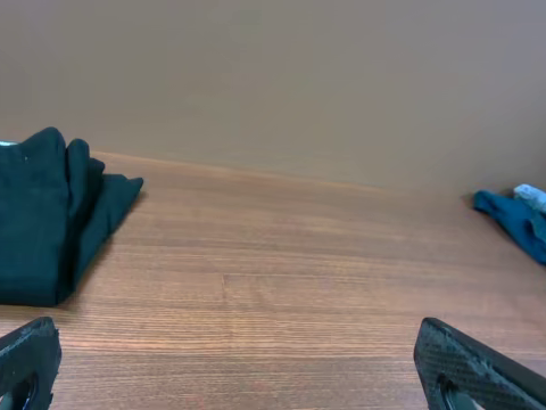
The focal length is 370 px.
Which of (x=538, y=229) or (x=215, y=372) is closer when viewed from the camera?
(x=215, y=372)

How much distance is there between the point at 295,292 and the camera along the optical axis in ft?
1.285

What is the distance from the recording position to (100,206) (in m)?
0.405

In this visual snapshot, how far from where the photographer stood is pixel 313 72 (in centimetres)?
58.1

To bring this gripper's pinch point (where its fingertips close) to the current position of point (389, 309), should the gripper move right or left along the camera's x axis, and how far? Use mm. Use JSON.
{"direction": "right", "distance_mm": 134}

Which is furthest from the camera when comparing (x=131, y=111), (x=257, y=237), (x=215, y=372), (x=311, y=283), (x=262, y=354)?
(x=131, y=111)

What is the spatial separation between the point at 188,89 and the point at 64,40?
0.586 ft

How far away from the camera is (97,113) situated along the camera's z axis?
0.535 m

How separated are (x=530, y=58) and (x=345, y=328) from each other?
0.590m

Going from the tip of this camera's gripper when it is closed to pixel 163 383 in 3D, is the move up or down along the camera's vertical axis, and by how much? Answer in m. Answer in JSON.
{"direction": "down", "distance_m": 0.096}

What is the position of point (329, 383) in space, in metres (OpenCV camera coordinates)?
(0.045, 0.144, 0.303)

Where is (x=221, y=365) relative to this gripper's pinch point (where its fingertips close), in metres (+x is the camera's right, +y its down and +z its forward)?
(-0.032, 0.093, 0.195)

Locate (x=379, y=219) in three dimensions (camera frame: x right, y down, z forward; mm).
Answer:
(168, 23, 604)

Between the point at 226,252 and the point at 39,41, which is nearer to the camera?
the point at 226,252

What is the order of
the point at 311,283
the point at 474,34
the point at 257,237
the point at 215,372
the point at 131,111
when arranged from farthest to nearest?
1. the point at 474,34
2. the point at 131,111
3. the point at 257,237
4. the point at 311,283
5. the point at 215,372

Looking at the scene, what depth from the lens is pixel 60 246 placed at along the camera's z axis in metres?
0.291

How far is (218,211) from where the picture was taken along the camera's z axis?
0.498 metres

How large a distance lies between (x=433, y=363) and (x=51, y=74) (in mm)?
579

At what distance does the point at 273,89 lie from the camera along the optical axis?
22.84 inches

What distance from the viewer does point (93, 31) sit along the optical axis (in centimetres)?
48.0

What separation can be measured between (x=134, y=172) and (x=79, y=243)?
21.1 centimetres

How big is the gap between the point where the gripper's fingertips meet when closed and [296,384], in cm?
22.8

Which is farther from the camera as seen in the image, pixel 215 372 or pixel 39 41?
pixel 39 41

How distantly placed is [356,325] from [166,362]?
0.624 ft

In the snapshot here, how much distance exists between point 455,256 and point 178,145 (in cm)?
45.3

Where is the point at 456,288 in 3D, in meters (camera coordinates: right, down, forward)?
(0.228, 0.104, 0.479)

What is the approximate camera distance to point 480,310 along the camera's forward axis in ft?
1.484
